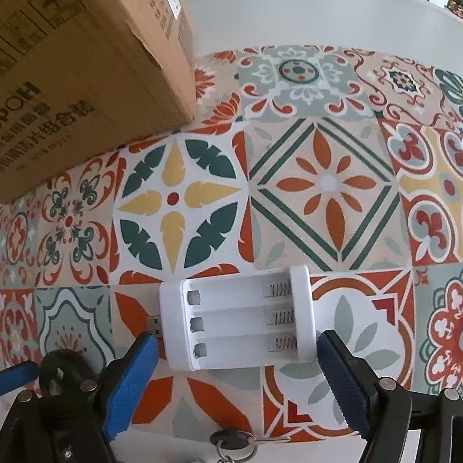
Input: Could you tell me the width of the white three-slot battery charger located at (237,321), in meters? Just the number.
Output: 0.046
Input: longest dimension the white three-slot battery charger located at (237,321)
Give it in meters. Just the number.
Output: 0.073
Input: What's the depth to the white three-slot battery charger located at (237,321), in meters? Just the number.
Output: 0.117
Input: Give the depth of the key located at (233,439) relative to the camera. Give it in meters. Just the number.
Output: 0.112
